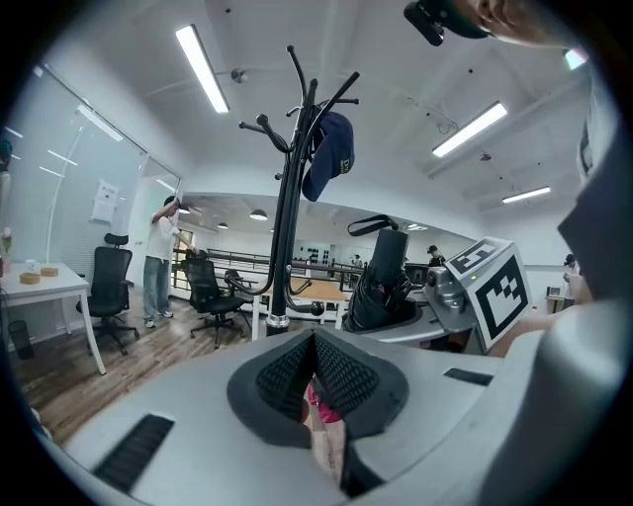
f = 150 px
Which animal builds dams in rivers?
The beaver

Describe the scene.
A gripper is in the foreground of a bright, white-walled room with a wooden floor and ceiling lights. A black coat stand stands in front of it, with office chairs and a white table to the left. A few people can be seen further back.

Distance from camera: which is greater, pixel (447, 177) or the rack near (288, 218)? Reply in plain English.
Pixel (447, 177) lies farther out.

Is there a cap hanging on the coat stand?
Yes, a dark blue cap is hanging on it.

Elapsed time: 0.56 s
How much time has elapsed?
0.56 s

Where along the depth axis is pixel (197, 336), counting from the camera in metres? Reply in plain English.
Depth: 1.41 m.

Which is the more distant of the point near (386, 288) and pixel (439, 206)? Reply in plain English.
I think pixel (439, 206).

